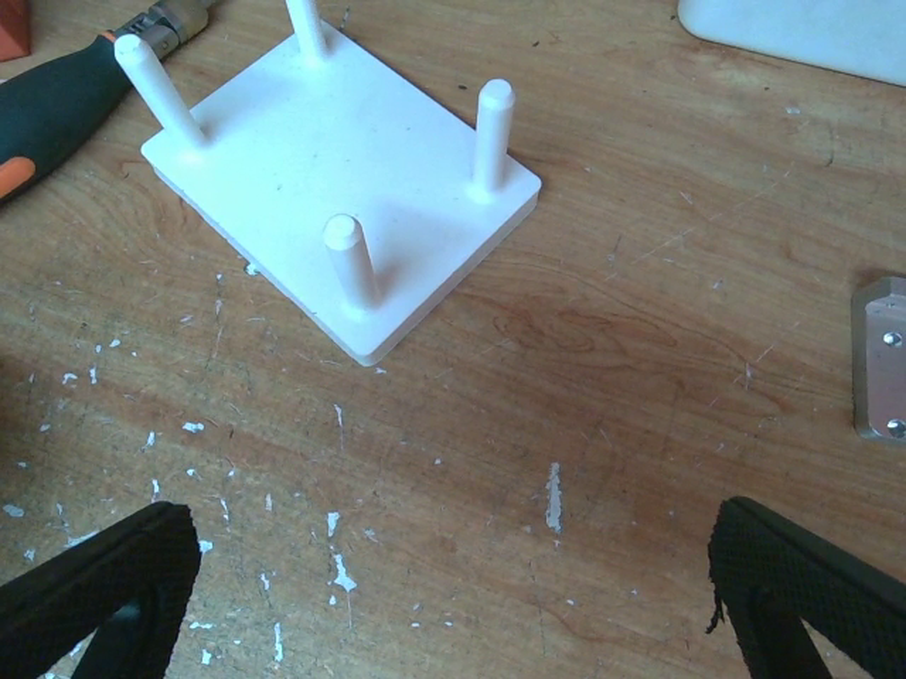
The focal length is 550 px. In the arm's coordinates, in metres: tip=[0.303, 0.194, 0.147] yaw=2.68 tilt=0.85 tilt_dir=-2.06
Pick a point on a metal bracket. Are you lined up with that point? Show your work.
Metal bracket: at (879, 304)
Where the gripper would land if lowered straight down: (449, 543)
Error right in the picture ≈ 0.193 m
Error up in the picture ≈ 0.098 m
Picture right, in the arm's axes = (cos(yaw), sin(yaw)) = (cos(2.68), sin(2.68)) = (-0.895, 0.445)
Picture up, in the arm's axes = (-sin(yaw), cos(yaw)) = (-0.445, -0.895)
Move = error right × picture right + error up × picture up = 0.193 × (-0.895, 0.445) + 0.098 × (-0.445, -0.895) = (-0.216, -0.002) m
Target = tip + move = (0.303, 0.194) + (-0.216, -0.002) = (0.087, 0.192) m
Distance to move = √((-0.216)² + (-0.002)²) = 0.216 m
Lined up (within 0.02 m)? 0.216 ≥ 0.02, so no
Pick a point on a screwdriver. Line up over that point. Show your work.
Screwdriver: at (54, 105)
Where the gripper would land if lowered straight down: (449, 543)
Error right in the picture ≈ -0.188 m
Error up in the picture ≈ 0.194 m
Picture right, in the arm's axes = (cos(yaw), sin(yaw)) = (cos(2.68), sin(2.68)) = (-0.895, 0.445)
Picture up, in the arm's axes = (-sin(yaw), cos(yaw)) = (-0.445, -0.895)
Move = error right × picture right + error up × picture up = -0.188 × (-0.895, 0.445) + 0.194 × (-0.445, -0.895) = (0.082, -0.257) m
Target = tip + move = (0.303, 0.194) + (0.082, -0.257) = (0.385, -0.063) m
Distance to move = √(0.082² + (-0.257)²) = 0.270 m
Lined up before moving (within 0.02 m)? 0.270 ≥ 0.02, so no
